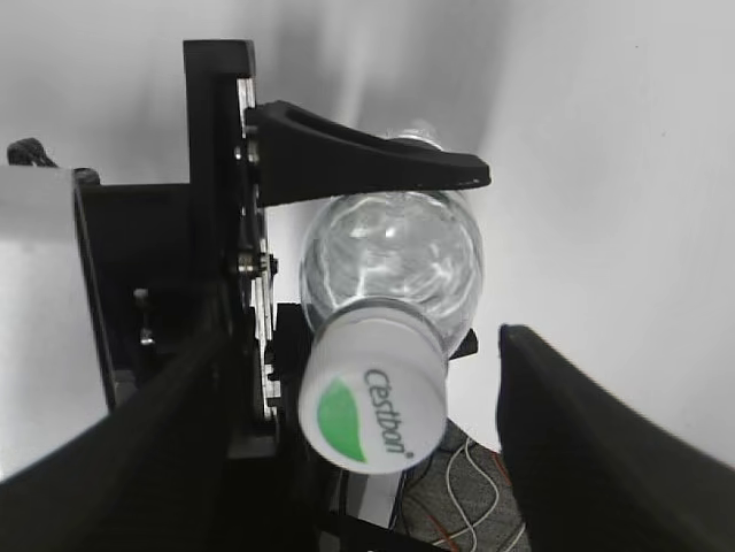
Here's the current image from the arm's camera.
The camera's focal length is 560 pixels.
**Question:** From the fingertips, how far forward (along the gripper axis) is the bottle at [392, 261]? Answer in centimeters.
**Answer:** around 4.2 centimeters

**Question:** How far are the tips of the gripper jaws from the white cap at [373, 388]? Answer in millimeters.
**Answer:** around 11 millimeters

